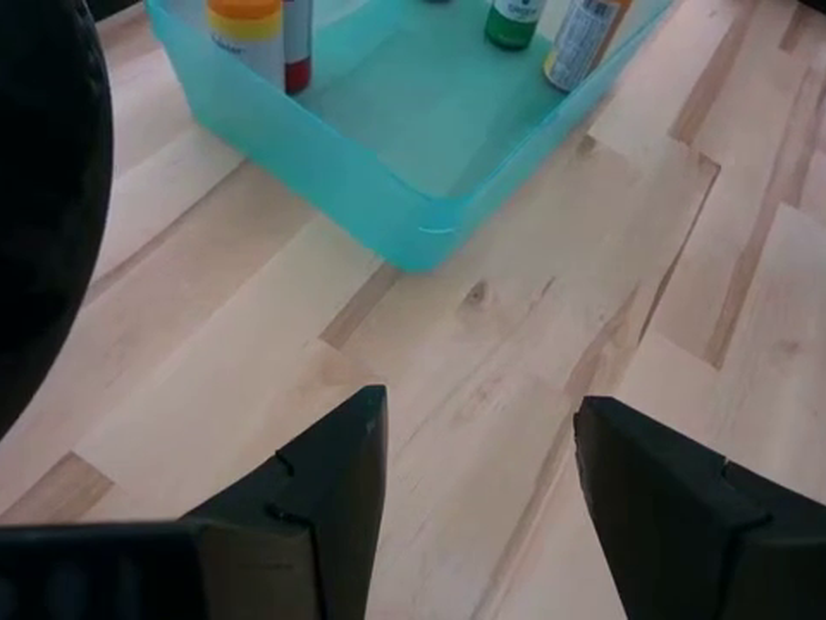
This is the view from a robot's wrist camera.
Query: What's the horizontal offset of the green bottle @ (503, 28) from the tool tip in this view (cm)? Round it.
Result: Right by 3 cm
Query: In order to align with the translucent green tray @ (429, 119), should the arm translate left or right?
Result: Left
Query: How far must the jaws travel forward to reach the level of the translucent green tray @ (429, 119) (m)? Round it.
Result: 0.26 m
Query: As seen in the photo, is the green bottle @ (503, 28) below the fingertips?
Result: No
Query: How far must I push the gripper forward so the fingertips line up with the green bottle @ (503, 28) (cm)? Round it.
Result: 32 cm
